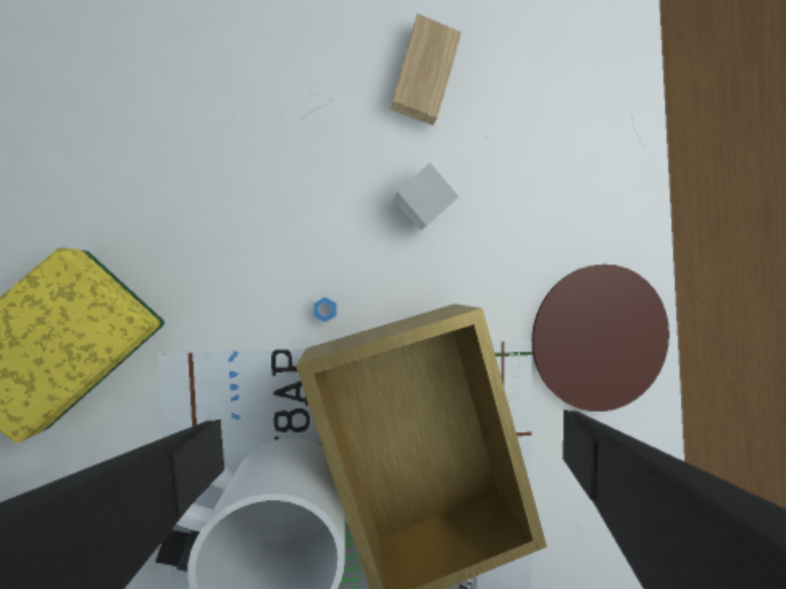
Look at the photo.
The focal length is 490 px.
Query: Distance and direction, both horizontal and vertical, from the gripper's aim to the coaster seen at 601,338? (in millimetres)
Result: Right 126 mm, up 0 mm.
Query: Robot, how far up or down in your own frame do you need to shift to line up with the bin seen at 422,452? (in millimetres)
Result: Down 68 mm.
Query: What planar move lines the claw up with the point at 275,133, no forward motion? (in millimetres)
Result: Left 76 mm, up 124 mm.
